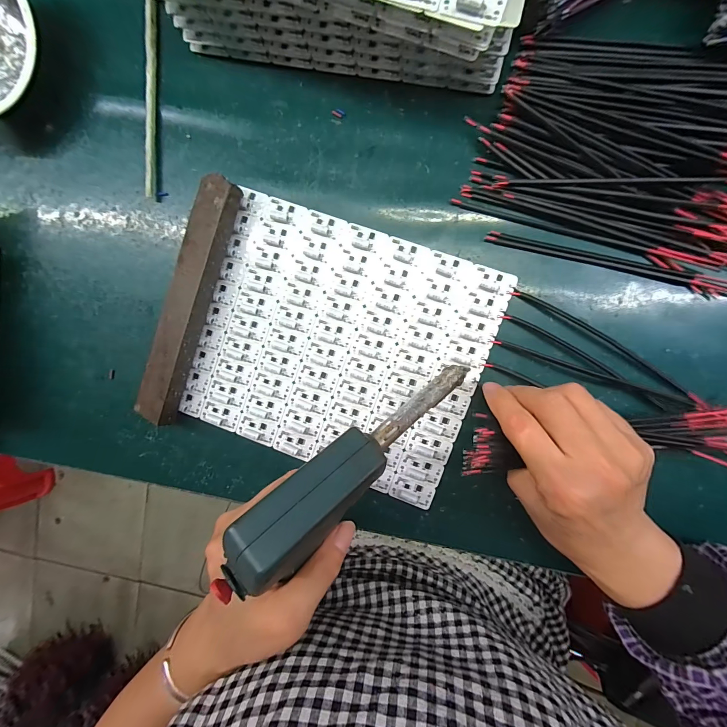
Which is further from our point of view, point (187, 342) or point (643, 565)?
point (187, 342)

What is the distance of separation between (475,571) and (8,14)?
2.085ft

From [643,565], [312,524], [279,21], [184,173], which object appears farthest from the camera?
[184,173]

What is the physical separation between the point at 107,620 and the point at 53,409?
117.5cm

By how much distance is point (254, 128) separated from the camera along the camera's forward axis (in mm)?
271

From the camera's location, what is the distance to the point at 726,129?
0.221 metres

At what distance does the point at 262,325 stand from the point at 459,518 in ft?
0.749

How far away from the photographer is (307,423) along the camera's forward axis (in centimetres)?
27.8

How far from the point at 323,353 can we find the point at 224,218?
129 millimetres

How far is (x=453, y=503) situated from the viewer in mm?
269

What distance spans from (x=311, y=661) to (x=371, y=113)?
381 millimetres

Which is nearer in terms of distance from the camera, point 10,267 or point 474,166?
point 474,166

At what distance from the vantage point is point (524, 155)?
244mm

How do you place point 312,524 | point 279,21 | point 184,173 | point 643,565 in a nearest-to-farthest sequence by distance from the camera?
point 312,524 → point 643,565 → point 279,21 → point 184,173

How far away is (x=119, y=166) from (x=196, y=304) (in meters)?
0.145

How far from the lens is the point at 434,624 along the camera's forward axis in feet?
0.777

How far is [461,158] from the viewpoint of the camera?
0.838 feet

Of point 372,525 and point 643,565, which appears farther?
point 372,525

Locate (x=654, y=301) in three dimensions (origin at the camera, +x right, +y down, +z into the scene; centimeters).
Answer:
(21.5, -4.6, 24.5)

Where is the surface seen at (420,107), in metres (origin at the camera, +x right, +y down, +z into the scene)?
(0.044, -0.200, 0.258)

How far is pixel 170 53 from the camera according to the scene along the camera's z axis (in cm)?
27.3

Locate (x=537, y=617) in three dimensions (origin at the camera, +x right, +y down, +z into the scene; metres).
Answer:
(0.167, 0.245, 0.318)

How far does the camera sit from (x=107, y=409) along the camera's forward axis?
0.299 meters
